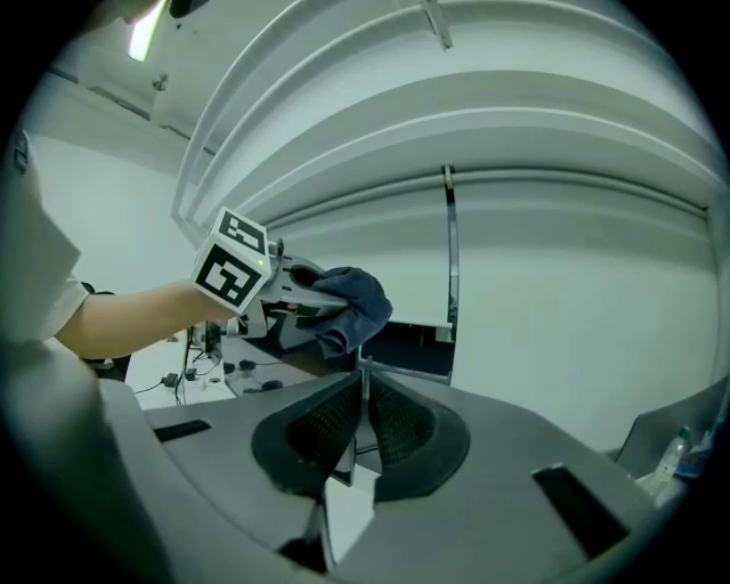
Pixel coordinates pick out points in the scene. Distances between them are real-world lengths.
Measure the point at (488, 229) to the point at (415, 161), straight line.
around 38.3 centimeters
Looking at this photo, what's the depth of the point at (319, 294)?
around 21.8 centimeters
Which is closest to the camera between the point at (383, 310) and the point at (485, 243)?
the point at (383, 310)
Estimate depth: the point at (390, 139).
around 51.2 centimeters
